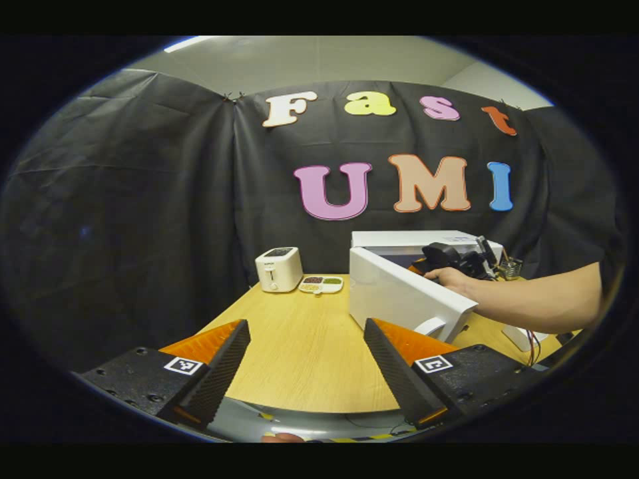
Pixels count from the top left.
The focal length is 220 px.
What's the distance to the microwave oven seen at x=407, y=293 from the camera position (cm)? 28.1 cm
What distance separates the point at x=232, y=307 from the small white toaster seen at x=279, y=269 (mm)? 222 mm
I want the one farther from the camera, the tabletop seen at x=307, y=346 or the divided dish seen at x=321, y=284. The divided dish
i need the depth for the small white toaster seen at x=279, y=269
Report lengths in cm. 70.3 cm
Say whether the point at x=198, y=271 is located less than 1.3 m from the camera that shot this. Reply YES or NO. YES
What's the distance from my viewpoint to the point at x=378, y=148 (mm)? 791 mm
